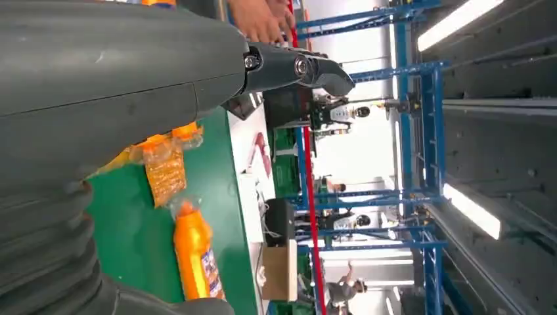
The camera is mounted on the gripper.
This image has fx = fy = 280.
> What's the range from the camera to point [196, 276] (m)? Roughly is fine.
0.52
